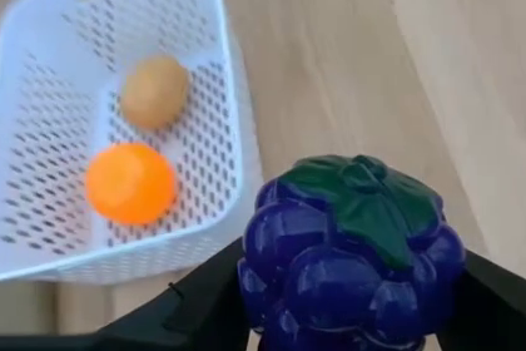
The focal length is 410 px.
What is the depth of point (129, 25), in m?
0.30
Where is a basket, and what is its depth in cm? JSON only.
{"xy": [134, 10], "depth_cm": 28.7}
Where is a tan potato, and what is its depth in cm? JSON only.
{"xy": [155, 84], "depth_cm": 28.0}
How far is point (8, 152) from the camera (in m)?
0.24
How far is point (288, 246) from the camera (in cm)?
7.6
